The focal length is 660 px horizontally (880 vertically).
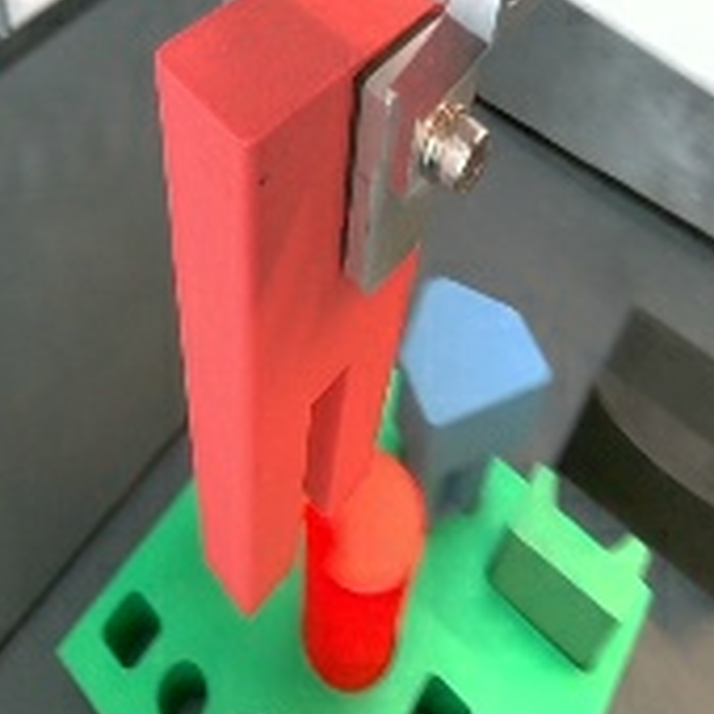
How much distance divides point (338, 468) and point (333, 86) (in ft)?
0.431

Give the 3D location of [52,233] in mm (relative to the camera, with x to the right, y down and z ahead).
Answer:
(-189, -58, 390)

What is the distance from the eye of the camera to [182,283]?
146 millimetres

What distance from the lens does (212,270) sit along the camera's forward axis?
0.133 metres

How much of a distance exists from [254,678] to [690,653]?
0.866ft

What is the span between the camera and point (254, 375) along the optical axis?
0.480 ft

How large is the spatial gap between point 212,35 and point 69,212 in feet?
1.055

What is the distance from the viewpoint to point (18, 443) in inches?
14.90

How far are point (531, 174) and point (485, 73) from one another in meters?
0.091

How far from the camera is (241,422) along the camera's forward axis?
158 millimetres

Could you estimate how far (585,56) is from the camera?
0.601m

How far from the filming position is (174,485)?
0.439m

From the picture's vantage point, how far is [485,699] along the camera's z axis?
0.345m

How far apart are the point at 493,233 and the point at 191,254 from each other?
1.516 ft

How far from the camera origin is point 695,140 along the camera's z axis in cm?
57.1

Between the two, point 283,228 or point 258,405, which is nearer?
point 283,228

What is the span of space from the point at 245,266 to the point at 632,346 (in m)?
0.430

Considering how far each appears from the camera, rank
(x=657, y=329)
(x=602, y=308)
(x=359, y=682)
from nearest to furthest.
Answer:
(x=359, y=682) → (x=657, y=329) → (x=602, y=308)

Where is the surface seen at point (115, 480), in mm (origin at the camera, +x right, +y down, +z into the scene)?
(-159, 61, 421)

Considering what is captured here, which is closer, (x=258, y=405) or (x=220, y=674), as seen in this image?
(x=258, y=405)

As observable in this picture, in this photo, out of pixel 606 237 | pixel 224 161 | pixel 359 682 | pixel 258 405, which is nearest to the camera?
pixel 224 161

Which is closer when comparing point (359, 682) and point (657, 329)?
point (359, 682)

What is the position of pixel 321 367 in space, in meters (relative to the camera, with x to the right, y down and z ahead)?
(-0.010, 0.002, 0.172)
